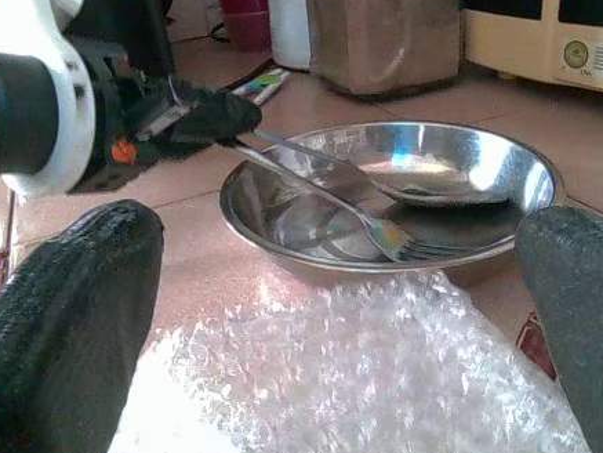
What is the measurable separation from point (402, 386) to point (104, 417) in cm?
9.9

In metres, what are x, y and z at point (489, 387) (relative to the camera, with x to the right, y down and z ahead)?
(0.051, 0.044, 0.150)

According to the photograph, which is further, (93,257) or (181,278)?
(181,278)

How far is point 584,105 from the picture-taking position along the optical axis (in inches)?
15.69

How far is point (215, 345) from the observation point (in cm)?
17.7

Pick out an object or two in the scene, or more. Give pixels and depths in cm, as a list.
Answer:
- spoon (406,182): 30.5 cm
- fork (388,238): 26.9 cm

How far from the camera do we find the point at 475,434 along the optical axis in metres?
0.140

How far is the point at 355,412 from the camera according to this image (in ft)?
0.494

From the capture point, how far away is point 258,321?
17.9 cm

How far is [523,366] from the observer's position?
0.506 feet

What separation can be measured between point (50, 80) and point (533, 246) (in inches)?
7.07

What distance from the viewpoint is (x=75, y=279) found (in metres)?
0.069

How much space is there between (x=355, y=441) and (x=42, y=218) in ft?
0.890

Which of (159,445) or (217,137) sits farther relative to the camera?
(217,137)

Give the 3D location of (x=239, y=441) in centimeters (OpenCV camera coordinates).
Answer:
(-1.7, 5.8, 15.1)

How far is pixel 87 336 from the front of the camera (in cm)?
6.8

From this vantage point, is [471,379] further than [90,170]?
No

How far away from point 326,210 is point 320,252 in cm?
3.8
